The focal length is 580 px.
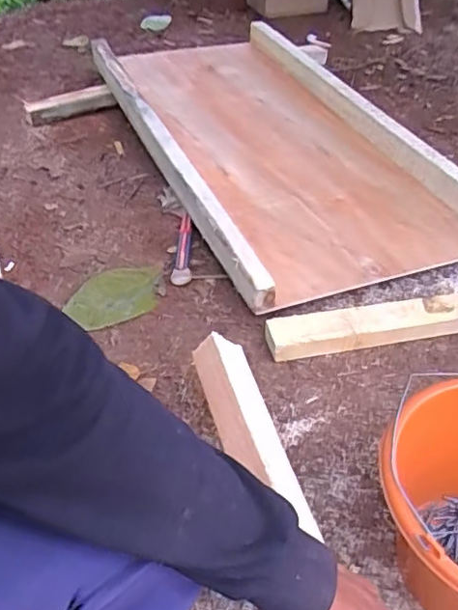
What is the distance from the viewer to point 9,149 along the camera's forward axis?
137.0 cm

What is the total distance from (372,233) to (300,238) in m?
0.130

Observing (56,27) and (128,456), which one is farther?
(56,27)

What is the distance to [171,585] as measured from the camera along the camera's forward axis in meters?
0.413

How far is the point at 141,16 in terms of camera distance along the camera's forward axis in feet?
6.584

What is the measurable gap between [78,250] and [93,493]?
0.768 metres

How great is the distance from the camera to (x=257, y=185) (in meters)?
1.132

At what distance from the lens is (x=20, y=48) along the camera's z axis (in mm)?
1849

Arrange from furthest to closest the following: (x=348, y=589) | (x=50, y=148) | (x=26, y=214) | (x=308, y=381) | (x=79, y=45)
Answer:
(x=79, y=45) > (x=50, y=148) > (x=26, y=214) > (x=308, y=381) > (x=348, y=589)

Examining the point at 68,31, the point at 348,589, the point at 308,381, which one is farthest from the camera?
the point at 68,31

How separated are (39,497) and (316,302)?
2.192 ft

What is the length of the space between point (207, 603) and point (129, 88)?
3.593ft

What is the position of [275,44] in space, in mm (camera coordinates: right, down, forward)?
(128, -704, 1598)

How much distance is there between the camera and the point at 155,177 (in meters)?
1.180

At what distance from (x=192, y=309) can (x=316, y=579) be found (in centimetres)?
58.1

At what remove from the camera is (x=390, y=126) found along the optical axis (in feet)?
3.954

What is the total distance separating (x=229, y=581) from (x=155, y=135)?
993mm

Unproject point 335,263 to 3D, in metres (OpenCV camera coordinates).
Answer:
(0.178, -0.069, 0.961)

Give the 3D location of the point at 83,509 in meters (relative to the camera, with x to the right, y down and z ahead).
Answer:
(-0.083, 0.117, 0.328)

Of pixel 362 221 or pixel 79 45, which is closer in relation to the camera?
pixel 362 221

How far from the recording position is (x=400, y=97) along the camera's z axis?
1.577 meters

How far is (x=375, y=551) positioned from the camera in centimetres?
63.0

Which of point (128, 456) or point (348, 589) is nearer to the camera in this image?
point (128, 456)
